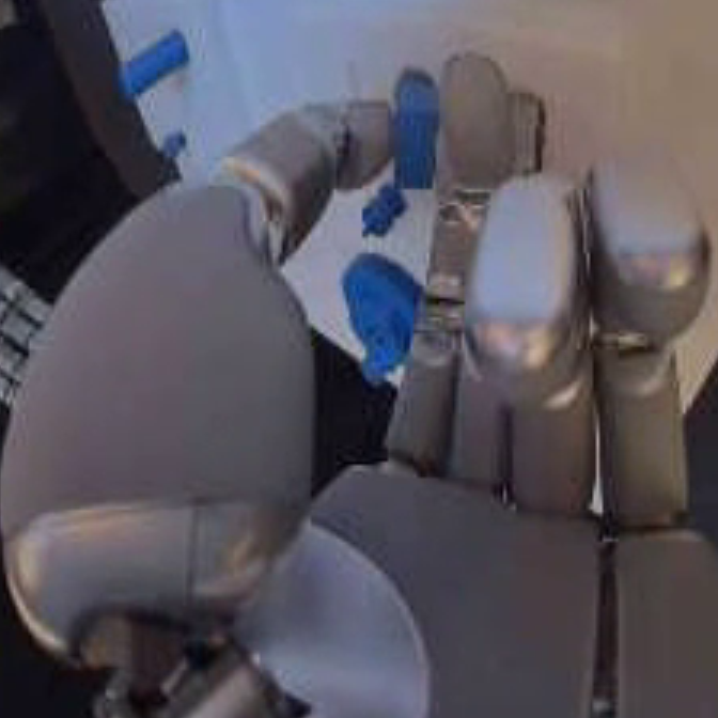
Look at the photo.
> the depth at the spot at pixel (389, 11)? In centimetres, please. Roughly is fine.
12 cm, roughly.
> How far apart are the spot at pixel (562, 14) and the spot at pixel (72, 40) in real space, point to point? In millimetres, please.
Around 501 mm, point to point.
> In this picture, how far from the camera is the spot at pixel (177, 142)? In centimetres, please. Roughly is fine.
Looks like 27 cm.
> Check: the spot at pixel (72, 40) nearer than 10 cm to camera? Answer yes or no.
no
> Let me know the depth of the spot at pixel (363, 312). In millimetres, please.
The depth is 237 mm.
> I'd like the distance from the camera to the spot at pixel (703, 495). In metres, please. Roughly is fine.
About 0.17 m from the camera.
